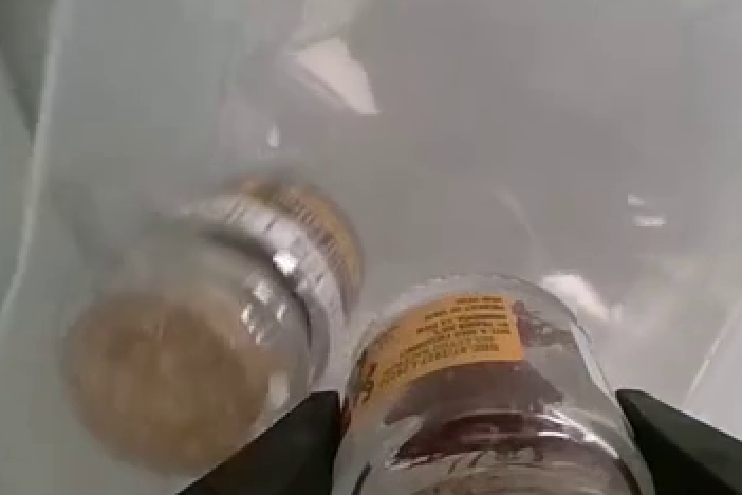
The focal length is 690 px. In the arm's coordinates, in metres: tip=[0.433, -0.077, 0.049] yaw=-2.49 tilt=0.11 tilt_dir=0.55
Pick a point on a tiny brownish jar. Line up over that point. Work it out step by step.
Tiny brownish jar: pixel (489, 474)
Going straight down, the gripper lands at: (487, 418)
Error right in the image ≈ 0.000 m
Error up in the image ≈ 0.012 m, after correcting for the viewing angle (in raw pixels, the point is below the landing spot)
Image right, in the arm's axes = (cos(yaw), sin(yaw)) = (cos(-2.49), sin(-2.49)) = (-0.795, -0.606)
Image up, in the arm's axes = (-sin(yaw), cos(yaw)) = (0.606, -0.795)
Move = error right × image right + error up × image up = 0.000 × (-0.795, -0.606) + 0.012 × (0.606, -0.795) = (0.007, -0.010) m
Target = tip + move = (0.433, -0.077) + (0.007, -0.010) = (0.440, -0.087) m
Distance to move = √(0.007² + (-0.010)²) = 0.012 m
Lined up already (within 0.02 m)? 0.012 < 0.02, so yes
